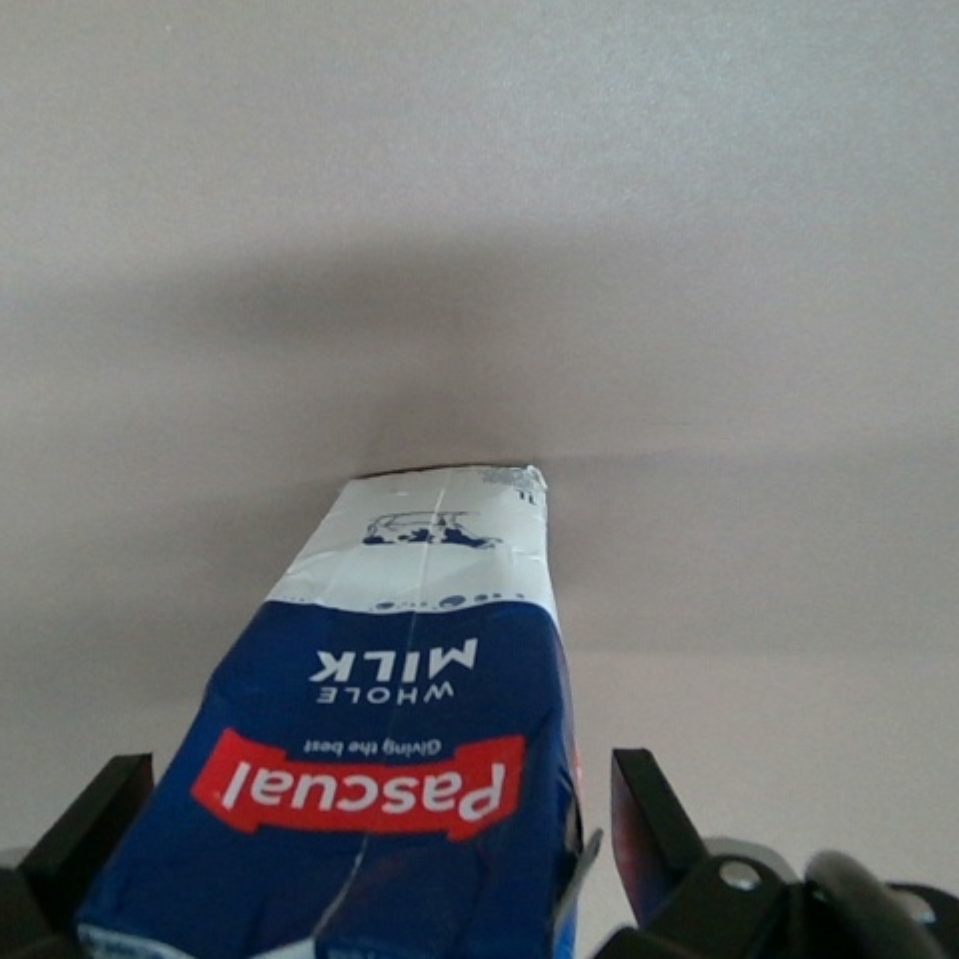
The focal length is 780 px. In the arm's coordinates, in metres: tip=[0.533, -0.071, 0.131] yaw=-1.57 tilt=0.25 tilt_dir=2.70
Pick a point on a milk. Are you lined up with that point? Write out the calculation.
Milk: pixel (390, 682)
Where the gripper would land: (441, 519)
Offset right in the picture ≈ 0.002 m
Offset up in the picture ≈ 0.019 m, ignoring height (the point only appears below the landing spot because of the viewpoint)
Picture right, in the arm's axes = (cos(yaw), sin(yaw)) = (cos(-1.57), sin(-1.57)) = (0.001, -1.000)
Picture up, in the arm's axes = (-sin(yaw), cos(yaw)) = (1.000, 0.001)
Move = offset right * picture right + offset up * picture up = 0.002 * (0.001, -1.000) + 0.019 * (1.000, 0.001) = (0.019, -0.002) m
Target = tip + move = (0.533, -0.071) + (0.019, -0.002) = (0.552, -0.073) m
Distance to move = sqrt(0.019^2 + (-0.002)^2) = 0.019 m
Lined up (within 0.02 m)? 0.019 < 0.02, so yes
